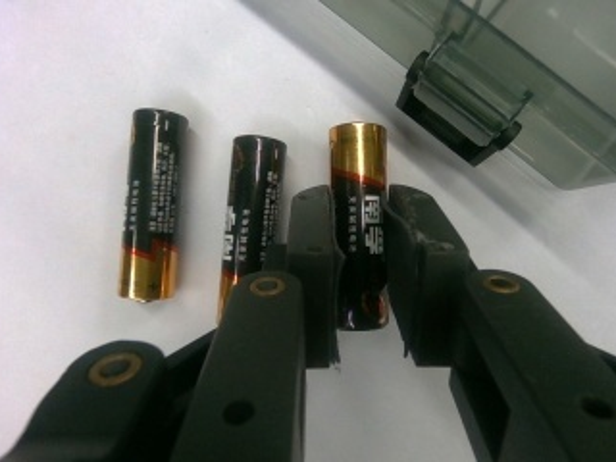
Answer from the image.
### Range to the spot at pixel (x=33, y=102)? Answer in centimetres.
The camera is 12.6cm from the spot at pixel (x=33, y=102).

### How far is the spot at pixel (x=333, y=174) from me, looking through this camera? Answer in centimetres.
That's 9.1cm.

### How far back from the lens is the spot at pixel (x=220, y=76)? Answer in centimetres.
The camera is 12.0cm from the spot at pixel (x=220, y=76).

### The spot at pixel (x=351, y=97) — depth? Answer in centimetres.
That's 11.6cm.

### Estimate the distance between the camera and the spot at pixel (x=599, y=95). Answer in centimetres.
Roughly 10.9cm from the viewpoint.

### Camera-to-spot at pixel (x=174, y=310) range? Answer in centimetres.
Roughly 12.1cm.

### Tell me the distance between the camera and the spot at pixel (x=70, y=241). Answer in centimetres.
I'd say 12.5cm.

